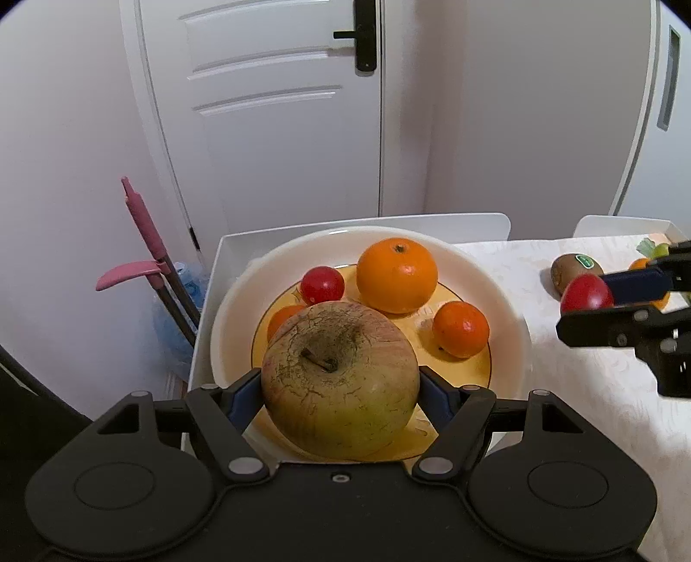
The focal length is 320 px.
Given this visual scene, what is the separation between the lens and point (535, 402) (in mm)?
84

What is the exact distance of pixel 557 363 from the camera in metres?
0.203

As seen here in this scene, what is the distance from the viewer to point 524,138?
562 millimetres

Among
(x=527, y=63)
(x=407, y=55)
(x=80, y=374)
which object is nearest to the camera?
(x=527, y=63)

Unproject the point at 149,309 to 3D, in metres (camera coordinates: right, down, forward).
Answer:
(-0.615, 0.029, 0.902)

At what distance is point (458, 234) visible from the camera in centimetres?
28.7

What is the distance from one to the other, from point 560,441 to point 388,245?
0.580 ft

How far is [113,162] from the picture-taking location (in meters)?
0.694

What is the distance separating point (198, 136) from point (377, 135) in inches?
24.73

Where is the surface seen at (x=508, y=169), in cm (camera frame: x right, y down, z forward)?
(40.4, -31.6, 65.8)

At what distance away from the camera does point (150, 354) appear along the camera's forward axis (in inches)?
34.20

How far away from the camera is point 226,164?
1025 millimetres

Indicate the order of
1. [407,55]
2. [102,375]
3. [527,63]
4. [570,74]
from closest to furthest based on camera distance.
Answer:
[570,74]
[527,63]
[102,375]
[407,55]

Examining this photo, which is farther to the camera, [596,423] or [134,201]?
[134,201]

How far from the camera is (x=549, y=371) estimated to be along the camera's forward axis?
0.651 ft

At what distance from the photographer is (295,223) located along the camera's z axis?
1.256 metres

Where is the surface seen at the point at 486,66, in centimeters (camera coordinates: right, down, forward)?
(37.0, -59.3, 59.8)

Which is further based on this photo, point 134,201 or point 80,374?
point 80,374

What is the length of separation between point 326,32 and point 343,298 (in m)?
0.968

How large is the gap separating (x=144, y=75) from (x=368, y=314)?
3.727 feet

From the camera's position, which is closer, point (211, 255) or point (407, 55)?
point (407, 55)

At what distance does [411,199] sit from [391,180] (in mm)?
128

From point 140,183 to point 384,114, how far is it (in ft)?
2.811
